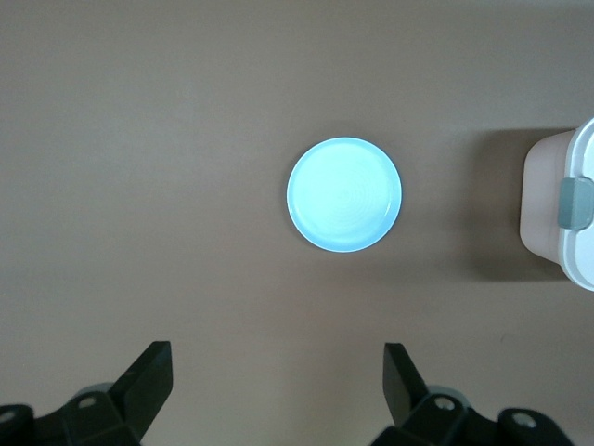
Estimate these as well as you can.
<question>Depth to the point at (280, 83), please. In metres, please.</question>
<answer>0.575 m or so.</answer>
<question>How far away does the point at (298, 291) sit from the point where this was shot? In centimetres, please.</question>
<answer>Approximately 62.3 cm.</answer>
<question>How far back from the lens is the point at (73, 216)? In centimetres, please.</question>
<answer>Approximately 60.1 cm.</answer>
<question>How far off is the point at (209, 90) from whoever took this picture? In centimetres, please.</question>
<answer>Approximately 57.6 cm.</answer>
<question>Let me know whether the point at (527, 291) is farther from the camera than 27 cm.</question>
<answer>yep</answer>
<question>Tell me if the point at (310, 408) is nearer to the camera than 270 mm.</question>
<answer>nope</answer>
